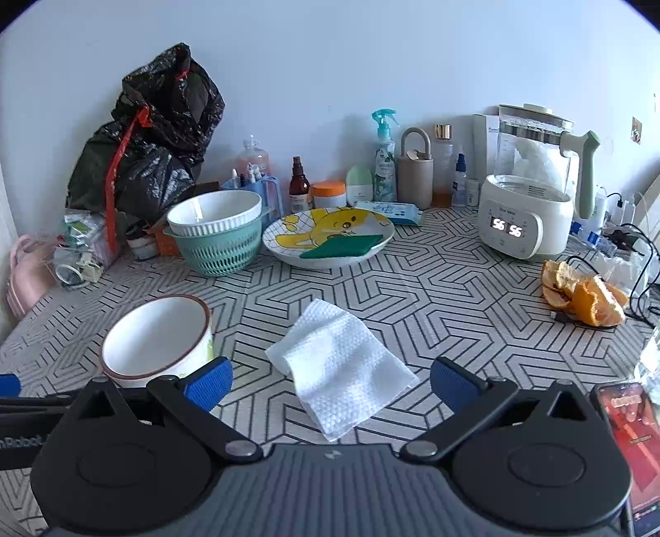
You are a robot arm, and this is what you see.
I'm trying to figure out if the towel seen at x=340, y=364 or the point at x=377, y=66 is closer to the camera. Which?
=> towel seen at x=340, y=364
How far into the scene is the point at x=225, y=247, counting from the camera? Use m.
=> 0.390
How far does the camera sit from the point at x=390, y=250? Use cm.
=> 47.4
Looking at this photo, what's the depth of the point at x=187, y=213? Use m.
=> 0.435
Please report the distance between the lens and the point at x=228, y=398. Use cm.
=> 25.3
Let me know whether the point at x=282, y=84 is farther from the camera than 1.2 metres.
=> no
